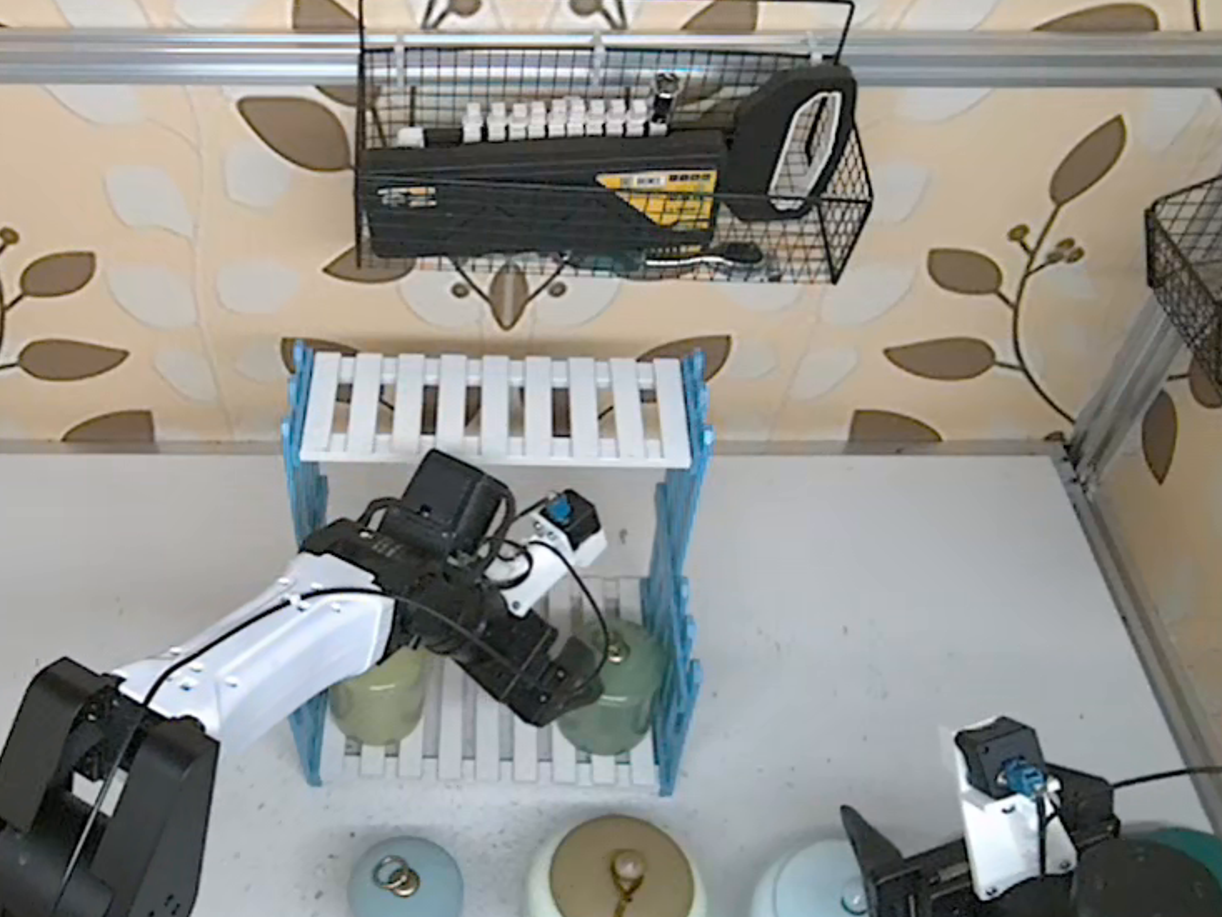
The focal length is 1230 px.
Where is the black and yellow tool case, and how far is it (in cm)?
(784, 157), 88.4 cm
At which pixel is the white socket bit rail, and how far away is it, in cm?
(484, 124), 84.5 cm
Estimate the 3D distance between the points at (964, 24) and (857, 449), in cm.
44.1
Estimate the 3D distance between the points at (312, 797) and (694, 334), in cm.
56.3
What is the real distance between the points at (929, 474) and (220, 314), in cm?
71.1
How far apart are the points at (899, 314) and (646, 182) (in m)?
0.424
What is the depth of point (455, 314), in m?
1.139
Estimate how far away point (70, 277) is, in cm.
111.1
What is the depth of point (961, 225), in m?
1.065
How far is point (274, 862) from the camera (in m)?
0.955
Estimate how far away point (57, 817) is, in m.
0.566
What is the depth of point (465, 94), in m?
0.942
